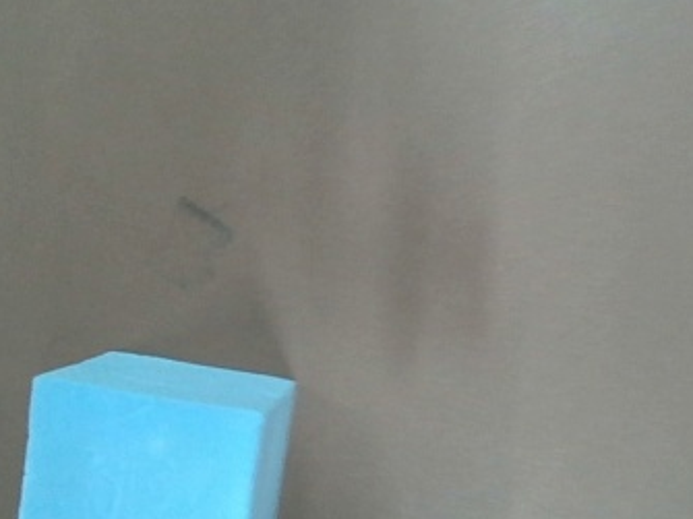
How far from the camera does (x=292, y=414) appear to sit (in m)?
0.246

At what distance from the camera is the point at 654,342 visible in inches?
9.48

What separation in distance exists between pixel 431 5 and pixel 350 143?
4.8 centimetres

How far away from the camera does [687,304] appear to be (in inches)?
9.46

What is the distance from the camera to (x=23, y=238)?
9.89 inches

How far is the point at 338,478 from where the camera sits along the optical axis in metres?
0.245

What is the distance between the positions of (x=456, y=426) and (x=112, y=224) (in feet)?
0.405

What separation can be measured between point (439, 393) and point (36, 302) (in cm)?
13.0

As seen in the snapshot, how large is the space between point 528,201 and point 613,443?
0.077m

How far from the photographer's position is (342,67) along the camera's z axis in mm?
246

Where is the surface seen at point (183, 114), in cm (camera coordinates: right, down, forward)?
(-5.0, -4.4, 24.9)

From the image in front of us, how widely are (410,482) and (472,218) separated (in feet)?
0.273

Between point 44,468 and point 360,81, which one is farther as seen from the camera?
point 360,81

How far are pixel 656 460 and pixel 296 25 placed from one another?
0.171m

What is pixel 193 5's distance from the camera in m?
0.249

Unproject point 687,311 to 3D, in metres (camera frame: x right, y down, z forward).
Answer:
(0.102, 0.016, 0.240)

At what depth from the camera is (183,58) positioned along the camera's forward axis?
0.249 m

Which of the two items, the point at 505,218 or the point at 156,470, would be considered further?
the point at 505,218

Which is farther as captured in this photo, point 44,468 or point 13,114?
point 13,114

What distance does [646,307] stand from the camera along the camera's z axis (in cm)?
24.1

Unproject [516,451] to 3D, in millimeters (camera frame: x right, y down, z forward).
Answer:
(52, 59, 242)
